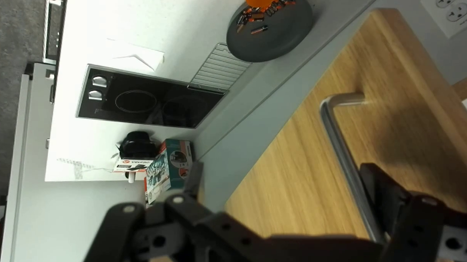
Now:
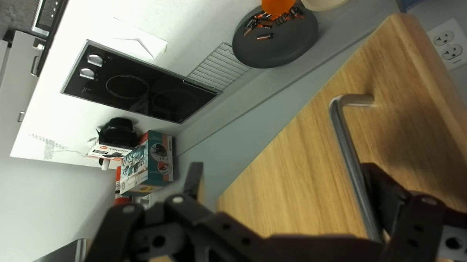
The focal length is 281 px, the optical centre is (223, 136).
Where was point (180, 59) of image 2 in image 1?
[180, 66]
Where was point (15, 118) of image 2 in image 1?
[43, 146]
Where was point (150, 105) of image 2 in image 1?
[163, 115]
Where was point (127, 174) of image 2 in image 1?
[152, 183]
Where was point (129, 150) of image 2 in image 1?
[150, 161]
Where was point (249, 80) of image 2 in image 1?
[253, 75]
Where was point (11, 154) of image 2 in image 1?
[46, 179]
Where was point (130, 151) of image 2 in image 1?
[151, 162]
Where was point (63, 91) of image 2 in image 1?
[78, 115]
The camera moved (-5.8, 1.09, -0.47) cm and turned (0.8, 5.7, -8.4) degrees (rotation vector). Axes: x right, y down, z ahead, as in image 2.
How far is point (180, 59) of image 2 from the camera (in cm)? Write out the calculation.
In image 1: (180, 66)
Lens distortion: small
Corrected for the turn = (180, 66) rotated by (-0.8, -5.7, 8.4) degrees = (162, 61)
Parallax in x = 162 - 180 = -18 px
Pixels from centre = 162 - 223 = -61 px
Depth = (focal length × move right - pixels from centre × move ahead) / parallax = (281 × (-5.8) - (-61) × (-0.47)) / (-18) = (-1629.8 - 28.67) / (-18) = -1658.47 / (-18) = 92.1 cm
